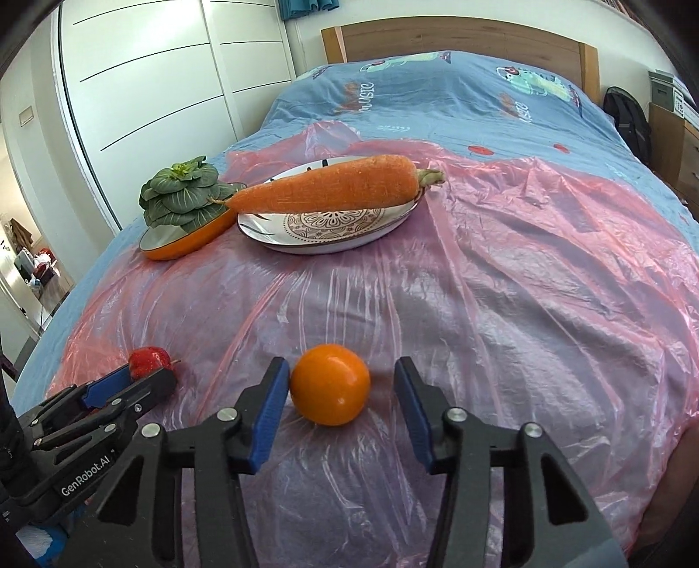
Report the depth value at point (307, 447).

0.111 metres

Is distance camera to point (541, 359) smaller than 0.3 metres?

yes

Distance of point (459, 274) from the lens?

0.155 metres

